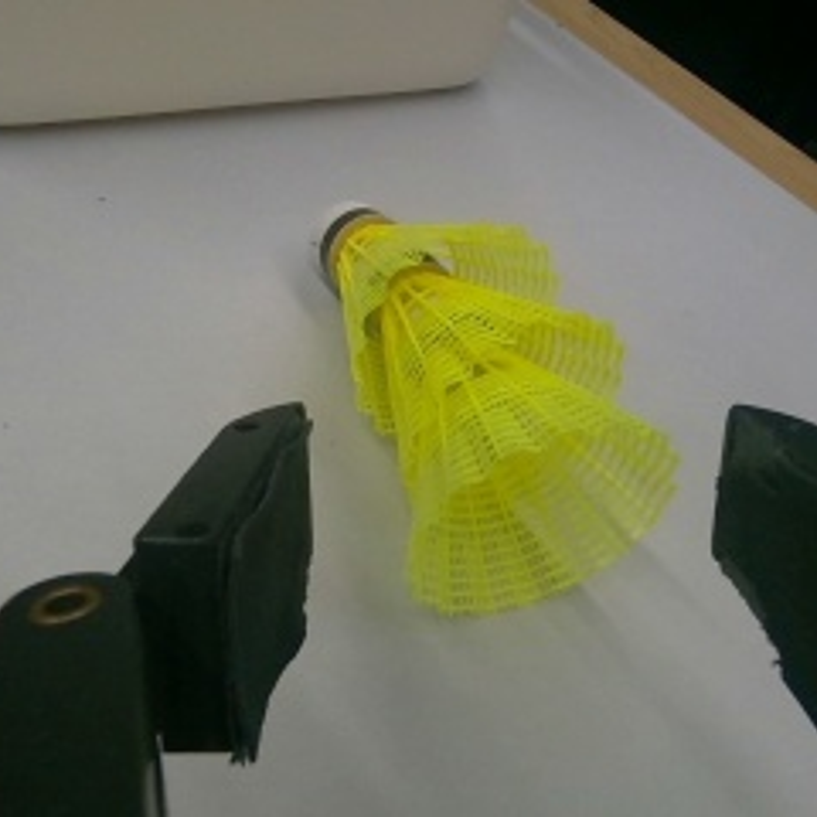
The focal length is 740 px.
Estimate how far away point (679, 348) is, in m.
0.264
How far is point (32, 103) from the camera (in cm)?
24.4
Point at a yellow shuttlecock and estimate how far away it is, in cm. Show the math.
Position in the image: (536, 468)
Edges: (458, 226), (562, 586)
Apparent size = √((562 - 458)² + (586 - 226)²) = 375 px
Actual size ≈ 9.9 cm
Distance from the camera = focal length × actual size / apparent size = 740 × 9.9 / 375 = 19.5 cm
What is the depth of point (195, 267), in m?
0.233
